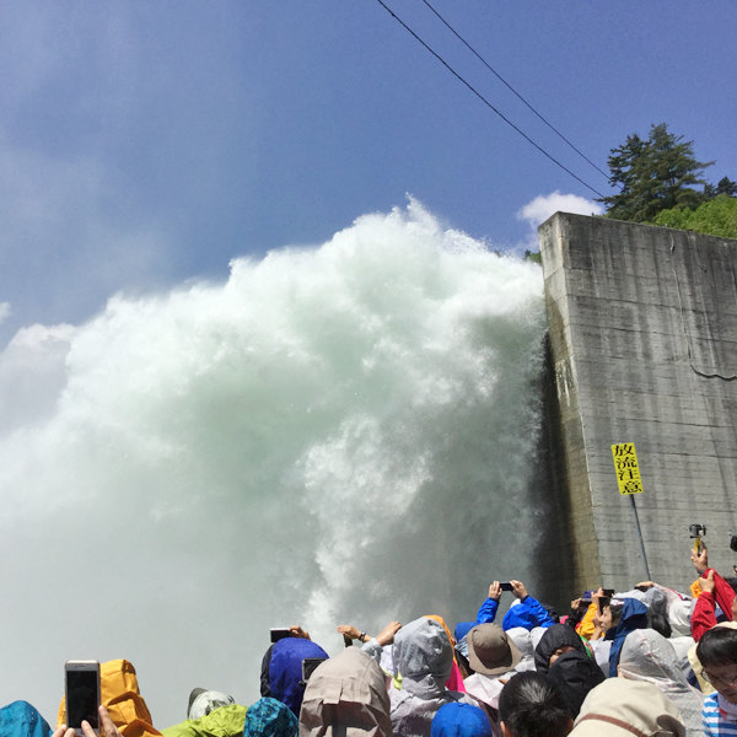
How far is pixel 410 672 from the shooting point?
4.28m

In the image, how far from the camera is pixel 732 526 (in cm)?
1504

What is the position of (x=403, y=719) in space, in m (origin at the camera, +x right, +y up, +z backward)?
(0.19, -1.87, -4.18)

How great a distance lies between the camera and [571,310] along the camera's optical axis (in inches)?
597

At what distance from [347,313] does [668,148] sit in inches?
1580

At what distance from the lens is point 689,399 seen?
15.6 meters

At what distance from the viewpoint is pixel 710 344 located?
16203mm

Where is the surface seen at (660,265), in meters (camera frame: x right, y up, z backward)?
(6.01, 2.11, -16.14)

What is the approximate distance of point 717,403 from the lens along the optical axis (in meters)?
15.9

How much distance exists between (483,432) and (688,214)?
2301 cm

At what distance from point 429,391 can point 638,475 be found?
4709 millimetres

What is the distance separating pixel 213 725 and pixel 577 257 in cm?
1295

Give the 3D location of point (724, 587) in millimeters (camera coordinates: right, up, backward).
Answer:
(2474, -1525, -5453)

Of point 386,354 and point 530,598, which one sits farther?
point 386,354

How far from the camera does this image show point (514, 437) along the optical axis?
51.0 feet

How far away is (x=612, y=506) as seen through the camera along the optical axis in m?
14.0

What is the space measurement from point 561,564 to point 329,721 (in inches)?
469

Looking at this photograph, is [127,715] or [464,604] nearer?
[127,715]

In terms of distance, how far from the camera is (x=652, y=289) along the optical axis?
628 inches

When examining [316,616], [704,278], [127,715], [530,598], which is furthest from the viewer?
[704,278]

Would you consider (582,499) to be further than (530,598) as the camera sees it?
Yes

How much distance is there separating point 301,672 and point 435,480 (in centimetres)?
1070

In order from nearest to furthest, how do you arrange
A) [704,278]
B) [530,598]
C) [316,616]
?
[530,598] → [316,616] → [704,278]
